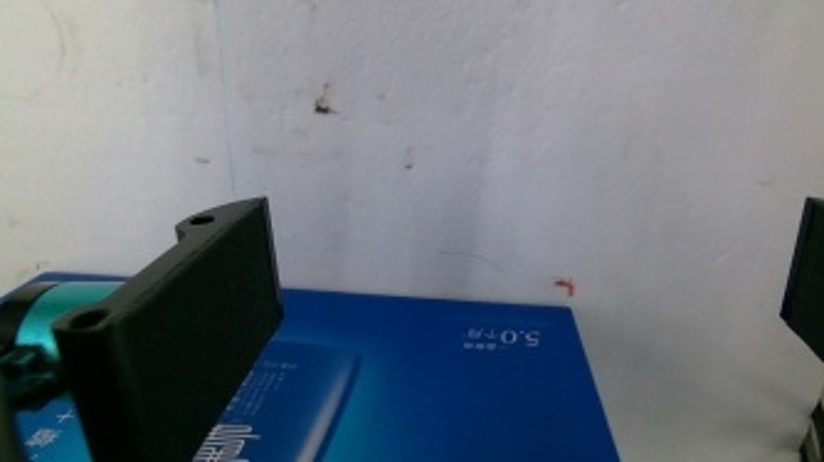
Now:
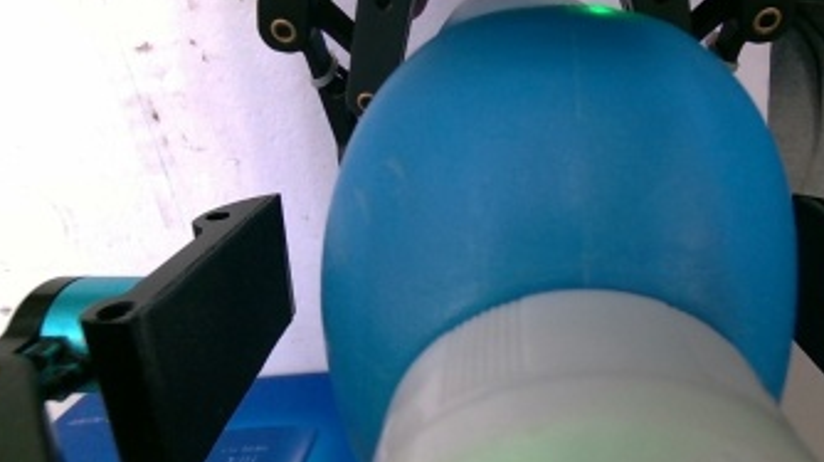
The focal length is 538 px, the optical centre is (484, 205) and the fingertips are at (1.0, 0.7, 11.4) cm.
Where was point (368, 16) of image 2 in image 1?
out of view
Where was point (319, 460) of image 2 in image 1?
[366, 392]
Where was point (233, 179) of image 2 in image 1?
[302, 28]
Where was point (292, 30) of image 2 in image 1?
out of view
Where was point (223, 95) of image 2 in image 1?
out of view
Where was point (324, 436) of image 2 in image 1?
[369, 364]
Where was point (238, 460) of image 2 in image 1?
[260, 376]
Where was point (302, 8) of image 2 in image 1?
out of view
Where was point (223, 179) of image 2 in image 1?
[289, 26]
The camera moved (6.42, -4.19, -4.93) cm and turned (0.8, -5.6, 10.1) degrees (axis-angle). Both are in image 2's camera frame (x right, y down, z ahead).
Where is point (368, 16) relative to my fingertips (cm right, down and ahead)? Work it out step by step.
Match in image 1: out of view, so can't triangulate
Depth ~ 12.1 cm
Right of the camera = (x - centre x) * depth / focal length = (368 - 484) * 12.1 / 538 = -2.6 cm
Down from the camera = (y - centre y) * depth / focal length = (16 - 205) * 12.1 / 538 = -4.3 cm
Offset = (right, down, depth) - fingertips = (-2.6, -4.3, 12.1) - (1.0, 0.7, 11.4) = (-3.6, -5.0, 0.7) cm
Would the fingertips close on that exact spot? no
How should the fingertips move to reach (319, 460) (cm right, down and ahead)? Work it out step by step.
Match in image 1: (366, 392)
Lens distortion: small
With the camera's turn undone = (366, 392) rotated by (-0.8, 5.6, -10.1) degrees = (454, 411)
Shift in x = 454 - 319 = 135 px
Pixels from centre = 454 - 484 = -30 px
Depth = (focal length * move right - pixels from centre * move ahead) / shift = (538 * 6.42 - (-30) * (-4.93)) / 135 = (3453.96 - 147.9) / 135 = 3306.06 / 135 = 24.5 cm
Right of the camera = (x - centre x) * depth / focal length = (319 - 484) * 24.5 / 538 = -7.5 cm
Down from the camera = (y - centre y) * depth / focal length = (460 - 205) * 24.5 / 538 = 11.6 cm
Offset = (right, down, depth) - fingertips = (-7.5, 11.6, 24.5) - (1.0, 0.7, 11.4) = (-8.5, 10.9, 13.1) cm
Would the fingertips close on that exact spot? no
